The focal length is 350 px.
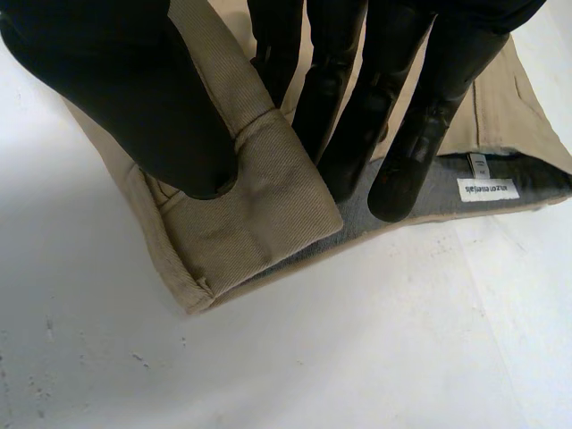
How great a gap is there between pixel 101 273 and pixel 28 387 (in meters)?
0.040

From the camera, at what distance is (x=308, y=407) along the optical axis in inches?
5.91

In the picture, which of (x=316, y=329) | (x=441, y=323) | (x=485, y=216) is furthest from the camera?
(x=485, y=216)

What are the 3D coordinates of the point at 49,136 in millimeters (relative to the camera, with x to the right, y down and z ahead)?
(-88, -28, 131)

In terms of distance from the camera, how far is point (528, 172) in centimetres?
28.8

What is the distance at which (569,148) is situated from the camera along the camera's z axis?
36.5 centimetres

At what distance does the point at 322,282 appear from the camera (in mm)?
171

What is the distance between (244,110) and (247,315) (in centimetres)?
8.6

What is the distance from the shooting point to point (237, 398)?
13.7 cm

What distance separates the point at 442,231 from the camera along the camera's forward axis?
8.93 inches

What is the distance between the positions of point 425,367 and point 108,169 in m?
0.183

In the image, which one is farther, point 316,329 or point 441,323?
point 441,323

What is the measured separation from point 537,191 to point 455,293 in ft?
0.462

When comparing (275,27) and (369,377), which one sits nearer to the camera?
(275,27)

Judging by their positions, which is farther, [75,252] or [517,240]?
[517,240]

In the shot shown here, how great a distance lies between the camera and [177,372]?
5.11 inches

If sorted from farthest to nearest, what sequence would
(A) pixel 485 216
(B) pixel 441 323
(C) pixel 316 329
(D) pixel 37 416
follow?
1. (A) pixel 485 216
2. (B) pixel 441 323
3. (C) pixel 316 329
4. (D) pixel 37 416

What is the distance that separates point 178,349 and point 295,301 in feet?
0.180

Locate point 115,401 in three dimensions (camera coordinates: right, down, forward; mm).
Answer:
(-57, 65, 119)

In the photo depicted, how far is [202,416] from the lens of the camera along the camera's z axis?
13.0cm

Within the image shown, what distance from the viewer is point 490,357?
0.215 metres

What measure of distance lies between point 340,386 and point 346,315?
32mm

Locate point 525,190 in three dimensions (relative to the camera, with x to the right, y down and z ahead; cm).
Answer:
(19.6, -1.7, 28.1)
